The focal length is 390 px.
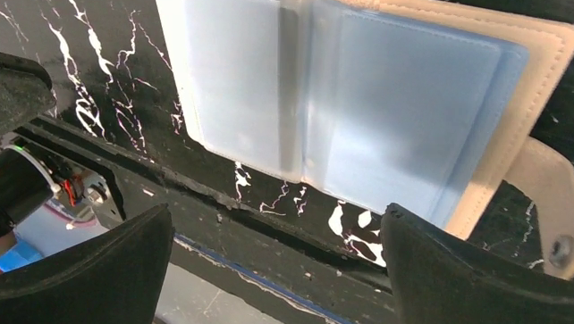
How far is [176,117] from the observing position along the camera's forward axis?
23.2cm

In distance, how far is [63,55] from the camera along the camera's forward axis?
24.8 centimetres

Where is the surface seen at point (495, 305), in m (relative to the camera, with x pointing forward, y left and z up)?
(0.072, -0.039, -0.027)

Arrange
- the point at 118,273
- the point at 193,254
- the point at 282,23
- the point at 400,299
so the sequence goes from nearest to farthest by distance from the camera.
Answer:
the point at 118,273 < the point at 400,299 < the point at 282,23 < the point at 193,254

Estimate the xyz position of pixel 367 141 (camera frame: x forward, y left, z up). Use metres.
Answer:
(0.164, -0.034, 0.009)

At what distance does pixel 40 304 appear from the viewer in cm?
6.7

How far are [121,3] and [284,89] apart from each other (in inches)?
3.90

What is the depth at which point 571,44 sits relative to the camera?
112 mm

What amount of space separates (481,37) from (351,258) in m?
0.166

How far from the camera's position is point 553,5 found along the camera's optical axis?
11.1 centimetres

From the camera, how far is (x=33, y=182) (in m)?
0.351

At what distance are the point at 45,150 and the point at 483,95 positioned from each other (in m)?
0.368

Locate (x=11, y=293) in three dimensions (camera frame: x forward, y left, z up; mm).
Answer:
(63, 46, -22)

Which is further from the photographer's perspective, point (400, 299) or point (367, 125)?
point (367, 125)

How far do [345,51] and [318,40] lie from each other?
0.011 meters

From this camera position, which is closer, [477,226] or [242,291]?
[477,226]

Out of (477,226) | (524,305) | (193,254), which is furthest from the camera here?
(193,254)

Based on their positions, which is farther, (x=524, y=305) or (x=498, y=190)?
(x=498, y=190)

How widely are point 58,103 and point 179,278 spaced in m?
0.219

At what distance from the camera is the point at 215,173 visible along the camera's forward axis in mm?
252

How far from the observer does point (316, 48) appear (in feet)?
0.487

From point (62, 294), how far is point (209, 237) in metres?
0.251

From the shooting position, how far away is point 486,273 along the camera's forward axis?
8.1cm
